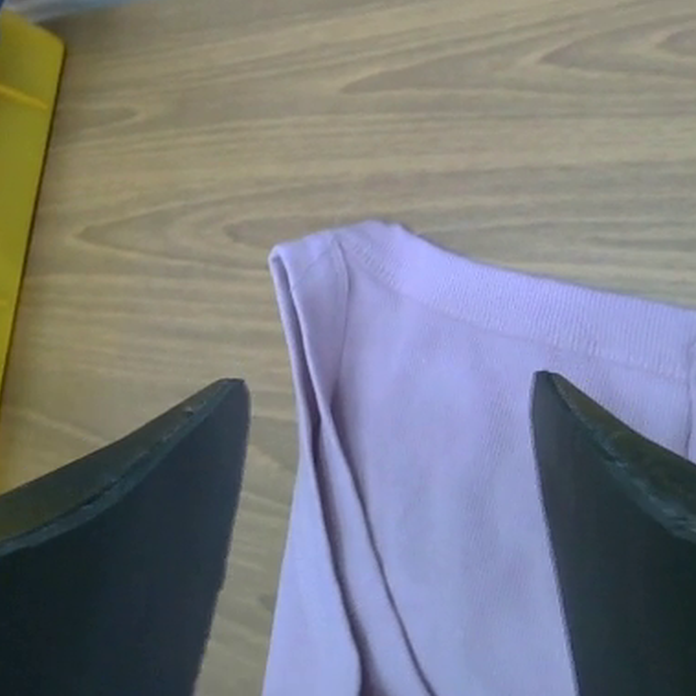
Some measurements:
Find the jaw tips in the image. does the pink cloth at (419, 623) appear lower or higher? lower
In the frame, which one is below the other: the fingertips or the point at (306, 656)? the point at (306, 656)
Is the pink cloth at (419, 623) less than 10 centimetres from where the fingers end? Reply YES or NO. NO
